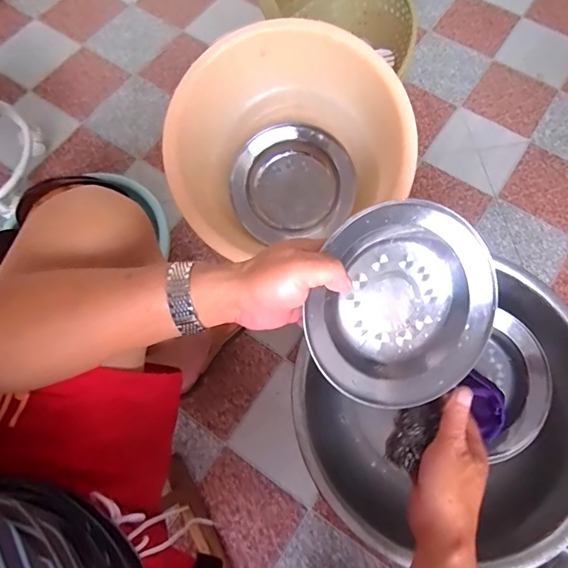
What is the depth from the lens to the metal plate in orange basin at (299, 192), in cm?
66.8
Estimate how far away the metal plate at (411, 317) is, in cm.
40.4
